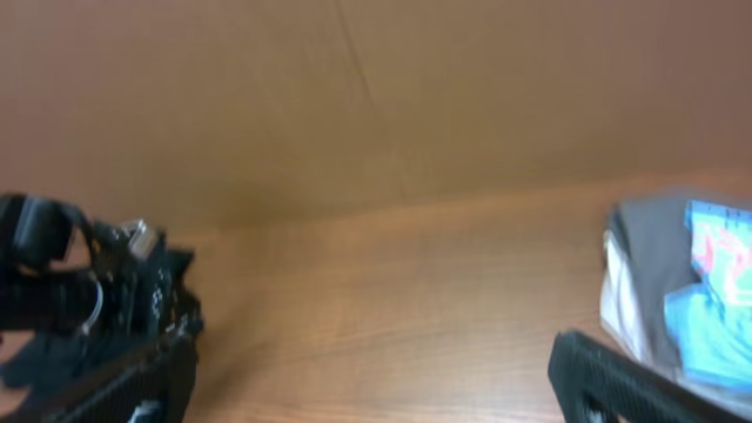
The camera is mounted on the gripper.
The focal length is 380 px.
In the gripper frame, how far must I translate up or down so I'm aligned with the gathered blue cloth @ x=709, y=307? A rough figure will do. down: 17 cm
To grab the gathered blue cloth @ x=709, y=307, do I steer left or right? right
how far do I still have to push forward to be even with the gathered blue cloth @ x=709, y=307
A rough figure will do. 23 cm
